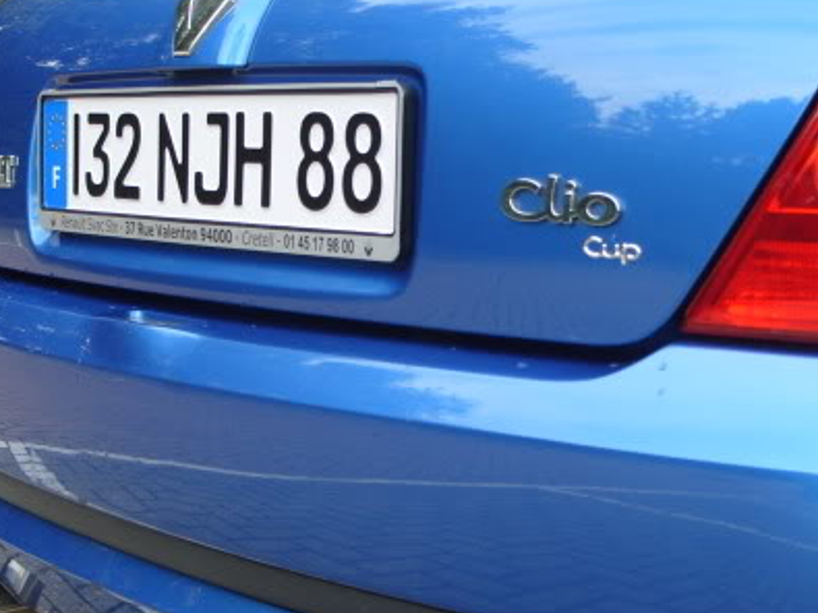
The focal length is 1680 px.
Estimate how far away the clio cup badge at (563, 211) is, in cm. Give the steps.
Edge pixels: (504, 187), (643, 253)
Actual span: about 10.8 cm
Span in the image = sqrt((643 - 504)^2 + (253 - 187)^2) = 154 px
Depth = focal length * actual span / span in the image = 1680 * 10.8 / 154 = 117.8 cm
